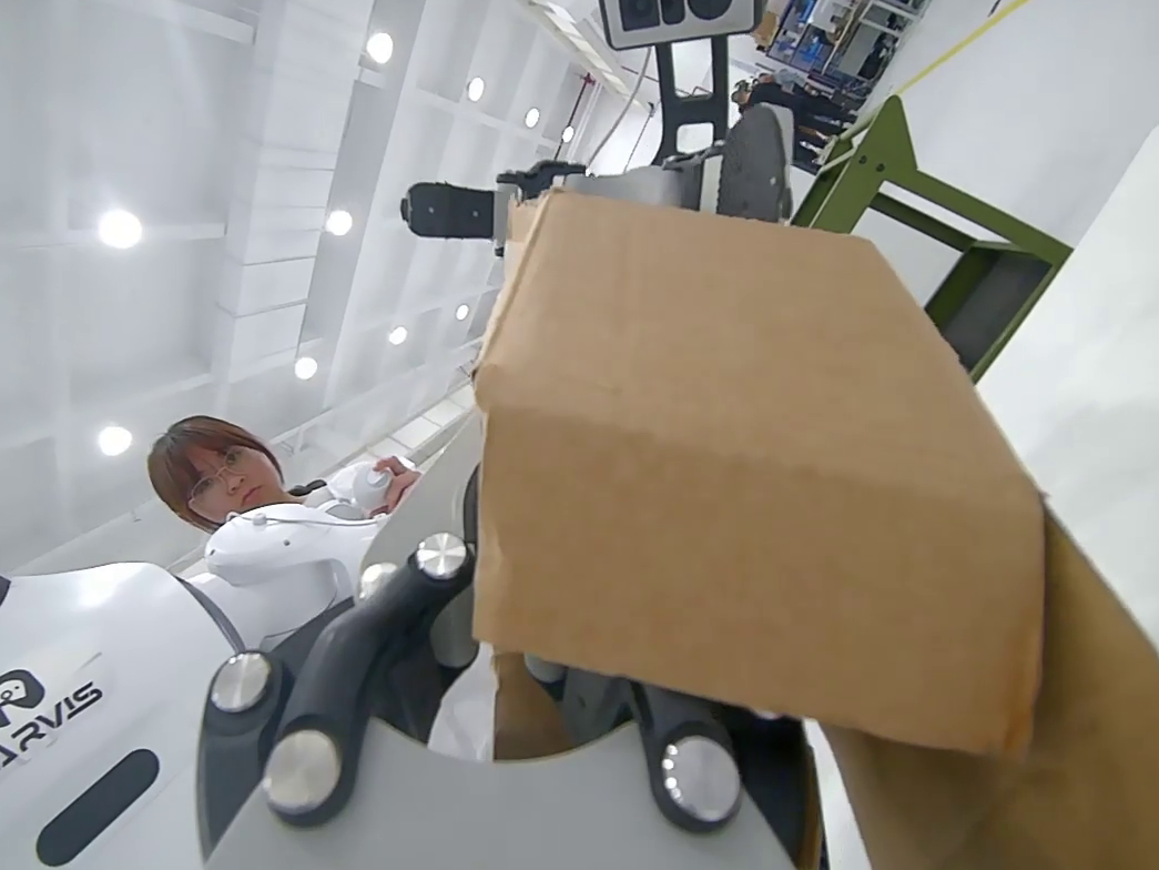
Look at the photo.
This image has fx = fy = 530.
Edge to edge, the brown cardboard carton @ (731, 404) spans 68 millimetres.
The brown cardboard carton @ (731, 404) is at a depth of 71 millimetres.
